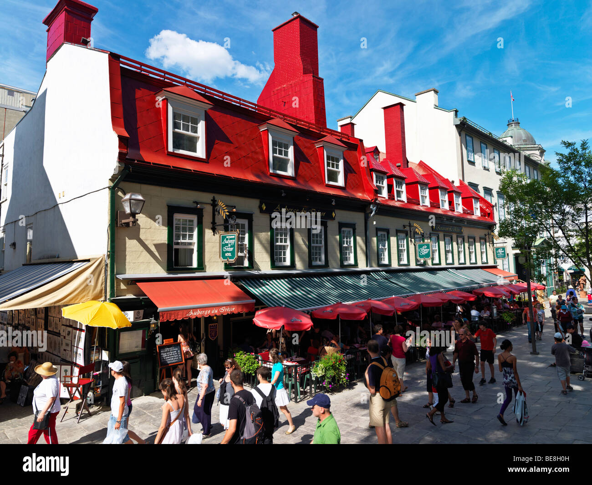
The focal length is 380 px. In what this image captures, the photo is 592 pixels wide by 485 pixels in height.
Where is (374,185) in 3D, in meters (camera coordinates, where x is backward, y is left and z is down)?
(-19.61, -4.06, -2.96)

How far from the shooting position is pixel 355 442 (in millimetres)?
7672

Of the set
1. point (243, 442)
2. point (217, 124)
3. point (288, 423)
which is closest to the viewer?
point (243, 442)

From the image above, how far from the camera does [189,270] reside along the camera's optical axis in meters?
12.3

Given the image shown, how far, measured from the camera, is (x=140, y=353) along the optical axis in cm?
1091

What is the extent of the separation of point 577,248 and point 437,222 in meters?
9.53

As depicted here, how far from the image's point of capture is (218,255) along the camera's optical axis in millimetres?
13094

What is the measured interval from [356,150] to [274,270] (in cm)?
908

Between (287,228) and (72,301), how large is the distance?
809 centimetres

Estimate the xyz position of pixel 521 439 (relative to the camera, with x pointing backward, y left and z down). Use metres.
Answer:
(-7.58, -4.54, 3.96)

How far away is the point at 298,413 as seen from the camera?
9555 millimetres

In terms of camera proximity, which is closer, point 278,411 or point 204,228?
point 278,411

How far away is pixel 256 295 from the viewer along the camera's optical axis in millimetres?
12844

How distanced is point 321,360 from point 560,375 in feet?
21.7

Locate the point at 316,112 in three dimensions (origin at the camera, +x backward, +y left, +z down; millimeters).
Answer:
(-19281, -1037, -6665)

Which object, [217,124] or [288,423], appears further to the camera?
[217,124]

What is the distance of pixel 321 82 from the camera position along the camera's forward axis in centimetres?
1969

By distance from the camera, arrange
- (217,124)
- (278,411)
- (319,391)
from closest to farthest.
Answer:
(278,411) → (319,391) → (217,124)

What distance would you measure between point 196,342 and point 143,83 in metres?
8.72

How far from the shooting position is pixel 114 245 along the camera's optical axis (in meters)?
10.8

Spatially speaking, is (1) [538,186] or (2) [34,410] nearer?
(2) [34,410]

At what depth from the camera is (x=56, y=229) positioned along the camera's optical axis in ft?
46.8

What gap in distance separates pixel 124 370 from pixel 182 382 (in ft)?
4.32
